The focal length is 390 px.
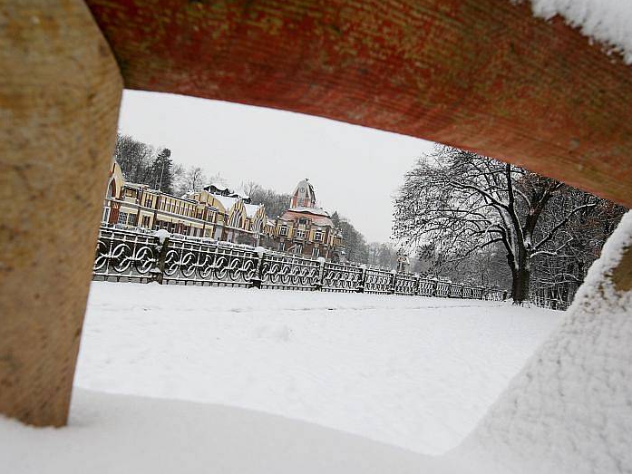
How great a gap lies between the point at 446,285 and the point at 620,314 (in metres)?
27.0

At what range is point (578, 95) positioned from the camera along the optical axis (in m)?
1.26

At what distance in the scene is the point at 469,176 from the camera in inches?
858

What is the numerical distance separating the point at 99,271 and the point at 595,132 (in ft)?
35.6

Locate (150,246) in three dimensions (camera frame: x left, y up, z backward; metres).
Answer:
(4.70, -0.29, -11.10)

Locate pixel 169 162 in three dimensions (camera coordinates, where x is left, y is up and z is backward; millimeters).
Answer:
(22672, 11470, -60191)

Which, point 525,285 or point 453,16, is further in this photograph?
point 525,285

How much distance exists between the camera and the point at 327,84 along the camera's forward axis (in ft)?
3.70

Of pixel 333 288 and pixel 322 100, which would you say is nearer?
pixel 322 100

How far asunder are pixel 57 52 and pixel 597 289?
9.10 ft

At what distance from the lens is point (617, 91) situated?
1.29 m

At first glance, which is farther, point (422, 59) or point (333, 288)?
point (333, 288)

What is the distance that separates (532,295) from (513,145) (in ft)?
135

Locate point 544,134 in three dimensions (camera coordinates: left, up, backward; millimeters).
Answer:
(-777, 348, -1319)

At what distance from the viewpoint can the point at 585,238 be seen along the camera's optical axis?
21430 mm

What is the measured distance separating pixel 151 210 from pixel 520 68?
44408 millimetres

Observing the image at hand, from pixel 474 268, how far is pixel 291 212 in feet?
101

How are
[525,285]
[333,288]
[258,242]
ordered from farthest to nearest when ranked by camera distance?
[258,242], [525,285], [333,288]

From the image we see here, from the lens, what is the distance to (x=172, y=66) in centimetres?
107

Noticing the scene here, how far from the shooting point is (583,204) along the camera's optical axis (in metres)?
19.1

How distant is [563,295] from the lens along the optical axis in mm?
35015

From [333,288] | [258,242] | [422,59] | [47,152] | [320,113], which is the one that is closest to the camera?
[47,152]

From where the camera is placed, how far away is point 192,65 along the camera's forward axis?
41.6 inches
